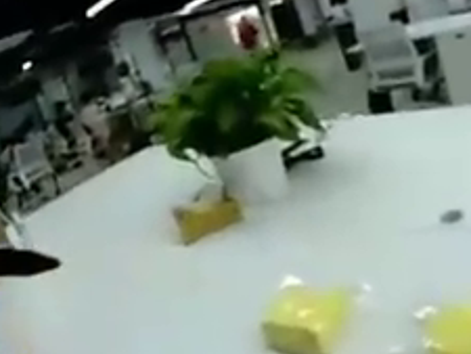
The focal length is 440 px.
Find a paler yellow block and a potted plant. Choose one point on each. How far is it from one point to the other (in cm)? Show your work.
Paler yellow block: at (463, 334), depth ~ 37.3 cm
Potted plant: at (235, 118), depth ~ 81.3 cm
Offset in the image plane ~ 36.0 cm
Depth offset = 81.3 - 37.3 = 44.0 cm
Distance = sqrt(offset in the image plane**2 + depth offset**2) = sqrt(36.0**2 + 44.0**2) = 56.9 cm
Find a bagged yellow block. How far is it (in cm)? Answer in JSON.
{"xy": [304, 319], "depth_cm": 47.6}
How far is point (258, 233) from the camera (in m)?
0.830
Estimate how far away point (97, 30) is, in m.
5.481
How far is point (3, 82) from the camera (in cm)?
513.0
